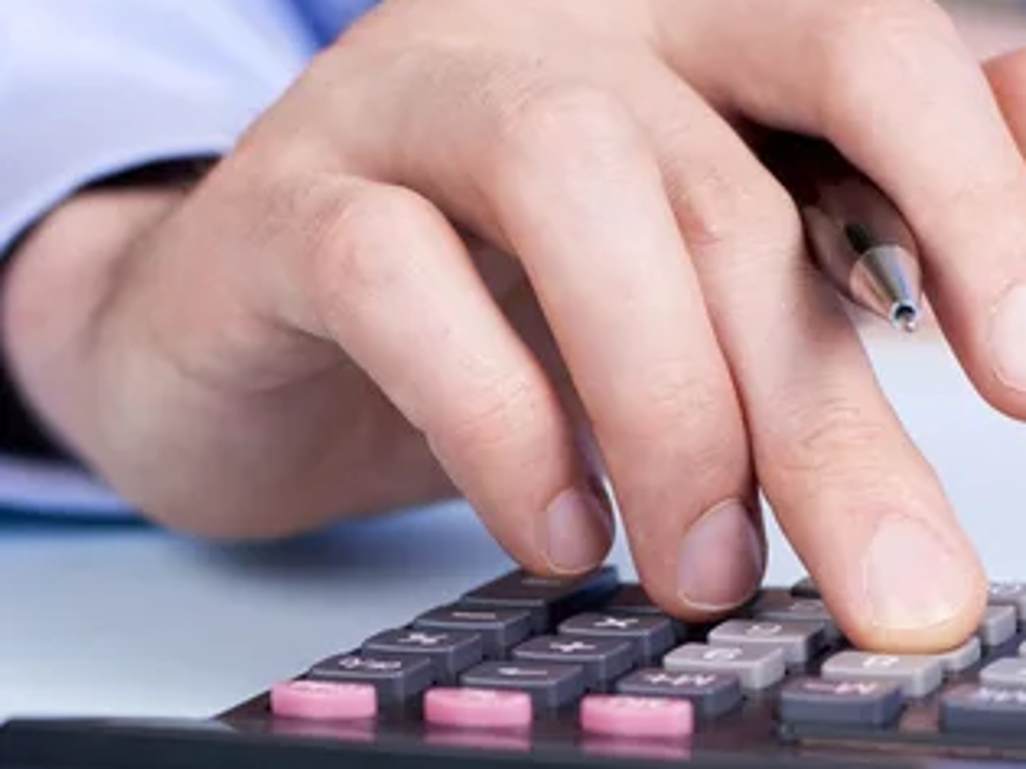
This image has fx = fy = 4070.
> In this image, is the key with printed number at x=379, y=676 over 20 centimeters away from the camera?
yes
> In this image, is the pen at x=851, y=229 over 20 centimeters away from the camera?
yes
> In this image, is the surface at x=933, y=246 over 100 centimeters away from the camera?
no
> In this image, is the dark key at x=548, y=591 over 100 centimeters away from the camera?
no
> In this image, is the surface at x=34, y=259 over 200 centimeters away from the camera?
no
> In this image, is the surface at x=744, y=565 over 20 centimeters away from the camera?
yes
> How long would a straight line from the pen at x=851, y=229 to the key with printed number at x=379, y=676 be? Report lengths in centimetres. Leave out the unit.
10.9
